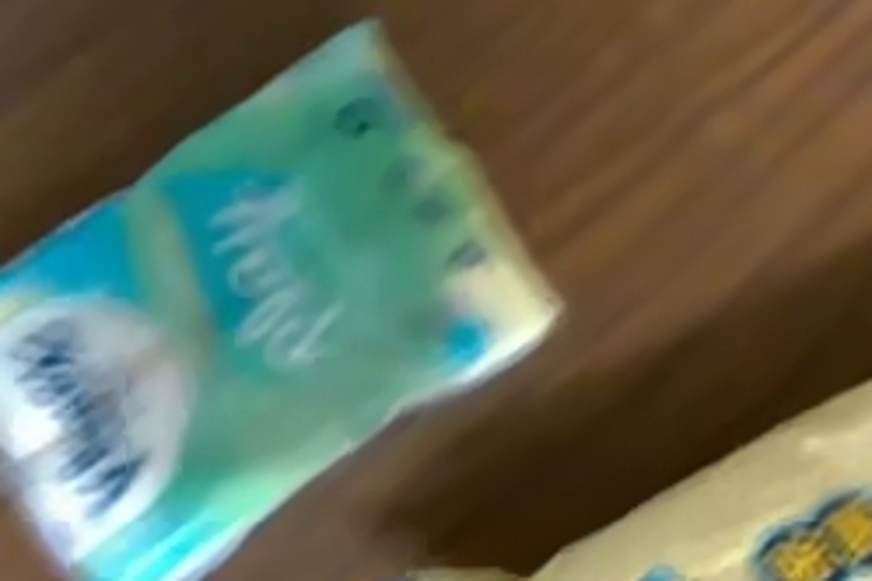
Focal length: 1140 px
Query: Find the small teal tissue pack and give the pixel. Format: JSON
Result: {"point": [236, 316]}
